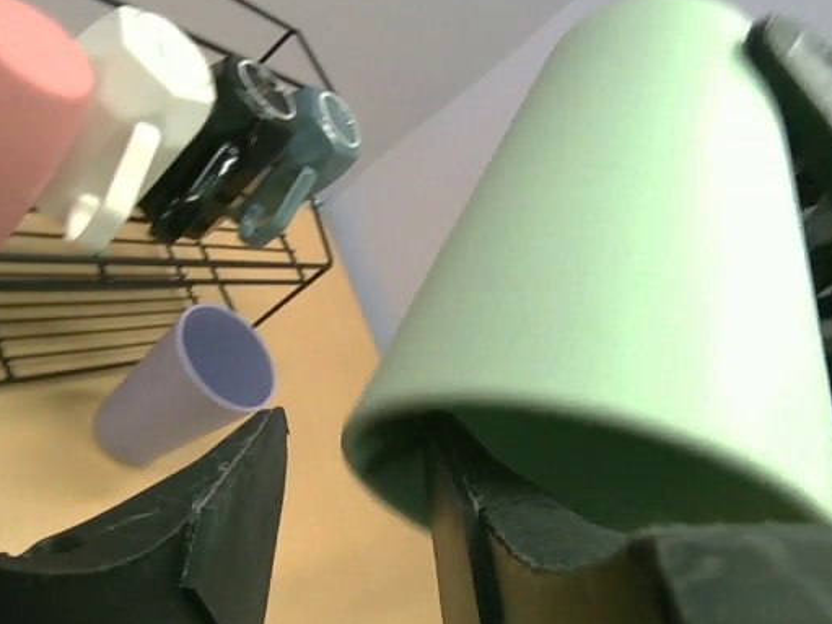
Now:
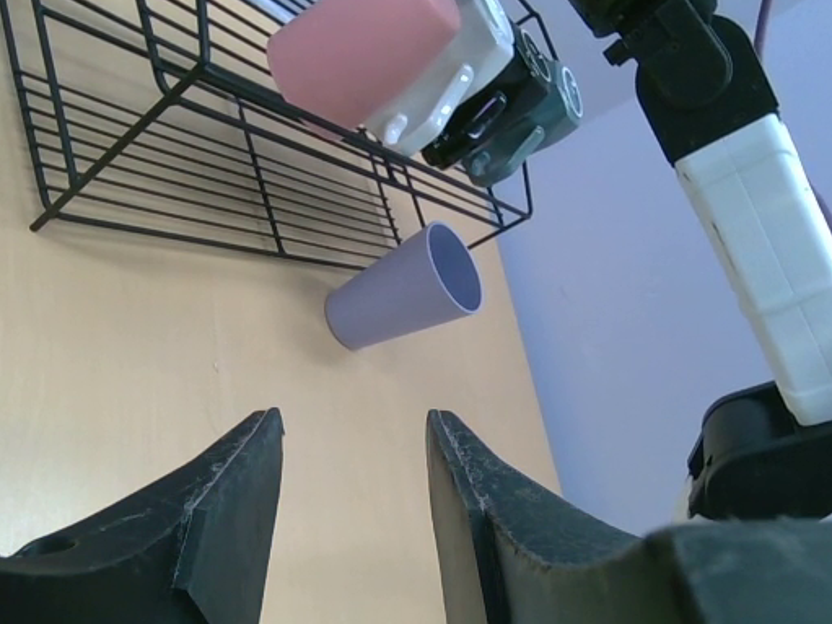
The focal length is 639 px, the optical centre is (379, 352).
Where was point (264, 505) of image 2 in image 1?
on the gripper
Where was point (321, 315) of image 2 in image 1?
[87, 437]
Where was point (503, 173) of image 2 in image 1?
[275, 229]
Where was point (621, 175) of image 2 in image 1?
[458, 183]
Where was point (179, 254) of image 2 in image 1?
out of view
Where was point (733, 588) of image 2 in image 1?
on the gripper
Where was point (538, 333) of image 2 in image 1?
hidden
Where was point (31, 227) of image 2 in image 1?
out of view
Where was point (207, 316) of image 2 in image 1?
out of view
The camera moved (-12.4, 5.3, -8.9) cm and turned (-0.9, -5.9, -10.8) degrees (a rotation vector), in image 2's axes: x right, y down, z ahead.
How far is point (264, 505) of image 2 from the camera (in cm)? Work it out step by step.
Same point in image 1: it moves with the camera, so can't triangulate
Depth ≈ 12.8 cm
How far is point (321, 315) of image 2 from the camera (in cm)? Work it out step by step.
Same point in image 1: (87, 437)
Lens distortion: small
Corrected for the turn = (87, 437) rotated by (0.9, 5.9, 10.8) degrees = (154, 376)
Shift in x = 154 - 321 = -167 px
Pixels from centre = 154 - 379 = -225 px
Depth = (focal length * move right - pixels from centre * move ahead) / shift = (639 * (-12.4) - (-225) * (-8.9)) / (-167) = (-7923.6 - 2002.5) / (-167) = -9926.1 / (-167) = 59.4 cm
